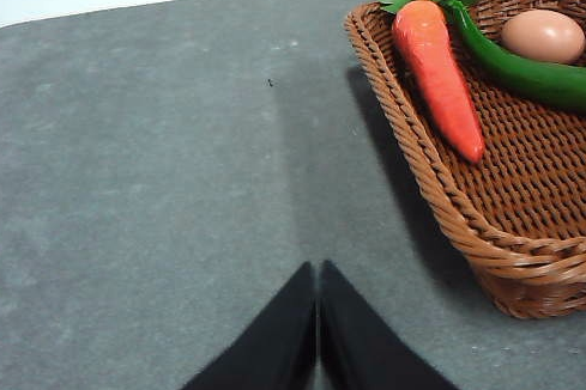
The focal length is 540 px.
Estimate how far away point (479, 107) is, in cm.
38.4
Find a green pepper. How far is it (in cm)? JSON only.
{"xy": [554, 81], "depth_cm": 35.9}
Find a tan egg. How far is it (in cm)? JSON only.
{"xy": [542, 35], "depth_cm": 39.4}
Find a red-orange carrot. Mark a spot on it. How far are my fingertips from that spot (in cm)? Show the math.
Where the fingertips would meet: pixel (322, 275), depth ≈ 12.3 cm
Red-orange carrot: pixel (440, 74), depth ≈ 35.5 cm
Forward = object depth - fingertip depth = 35.5 - 12.3 = 23.2 cm
Right of the fingertips ≈ 7.9 cm
Down from the fingertips ≈ -7.6 cm
Distance = √(forward² + right² + down²) = √(23.2² + 7.9² + (-7.6)²) = 25.7 cm
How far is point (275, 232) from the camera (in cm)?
31.5
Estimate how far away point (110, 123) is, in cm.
44.6
